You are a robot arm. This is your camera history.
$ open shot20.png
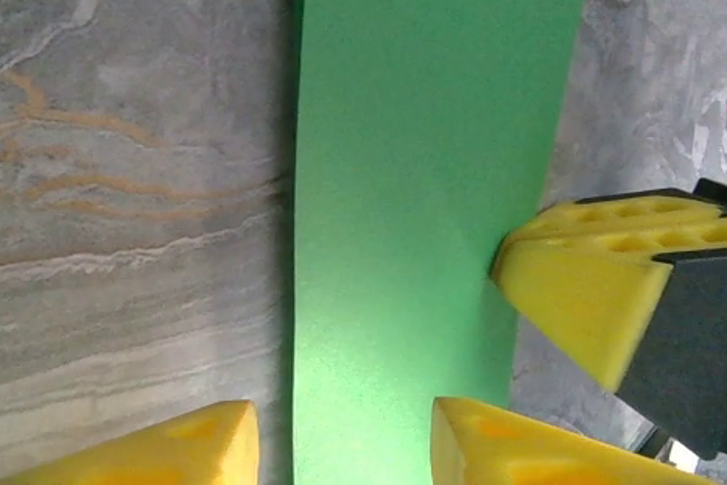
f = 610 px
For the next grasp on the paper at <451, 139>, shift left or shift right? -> In this image, the paper at <451, 139> sits on the gripper's right.
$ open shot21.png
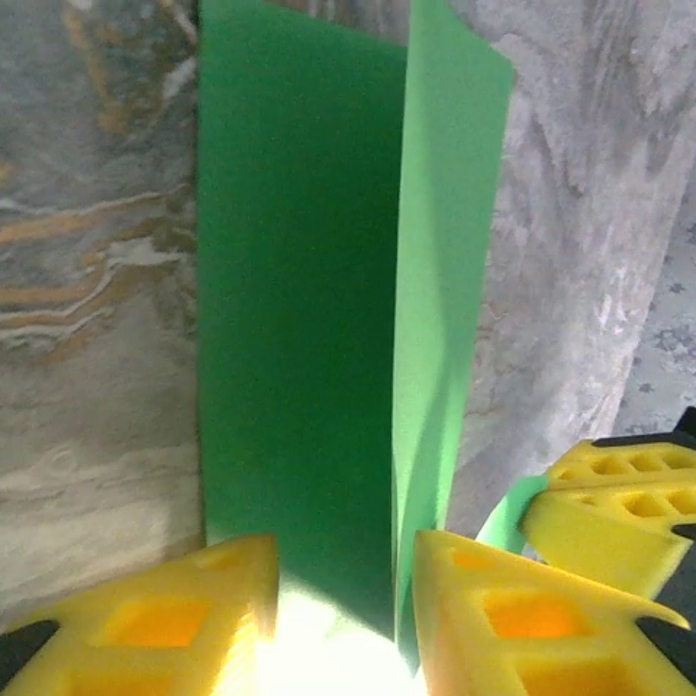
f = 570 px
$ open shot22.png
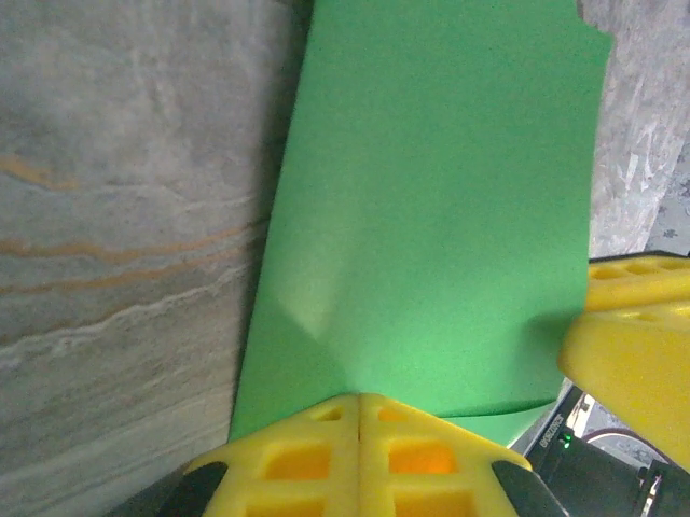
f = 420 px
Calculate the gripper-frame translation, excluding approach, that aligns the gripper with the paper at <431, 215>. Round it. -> Relative to where the gripper currently aims, the paper at <431, 215> lies 1 centimeter to the right and 4 centimeters up.
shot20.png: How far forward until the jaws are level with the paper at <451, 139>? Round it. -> For the fingertips to be even with the paper at <451, 139>, the arm must advance 6 centimeters.
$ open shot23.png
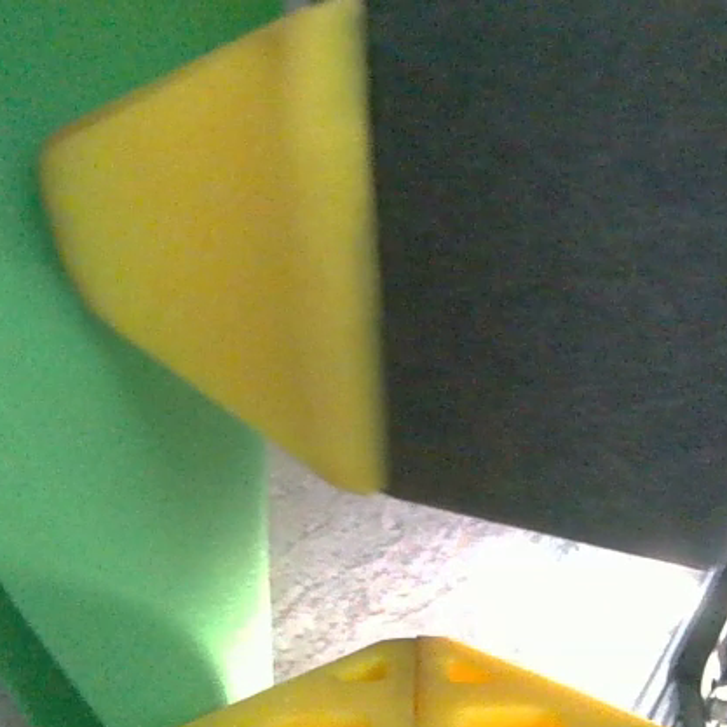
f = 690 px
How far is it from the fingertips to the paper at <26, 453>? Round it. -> The gap from the gripper tips to the paper at <26, 453> is around 6 centimeters.
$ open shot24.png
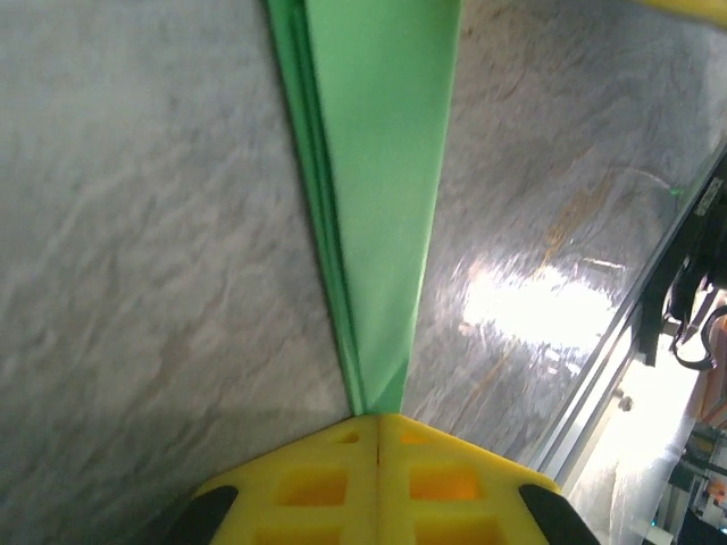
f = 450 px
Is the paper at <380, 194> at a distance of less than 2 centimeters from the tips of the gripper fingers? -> No
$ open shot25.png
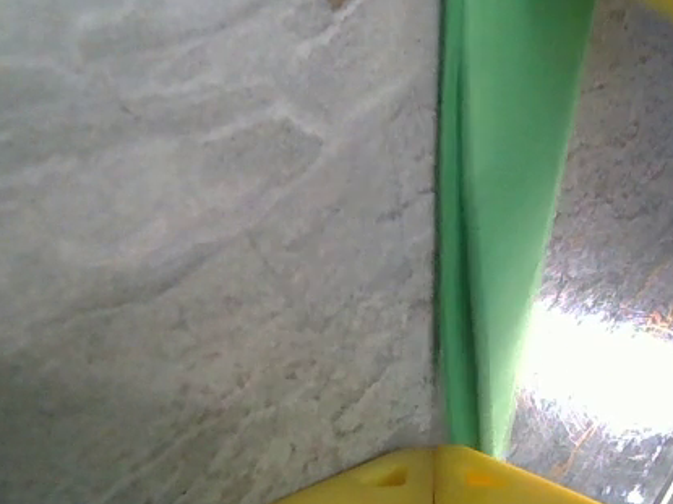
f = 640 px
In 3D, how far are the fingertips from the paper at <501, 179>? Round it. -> From the end effector fingertips to the paper at <501, 179> it is 5 centimeters.
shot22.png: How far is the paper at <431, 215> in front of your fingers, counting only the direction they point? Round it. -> The forward offset of the paper at <431, 215> from the gripper's fingertips along the gripper's pointing direction is 1 centimeter.
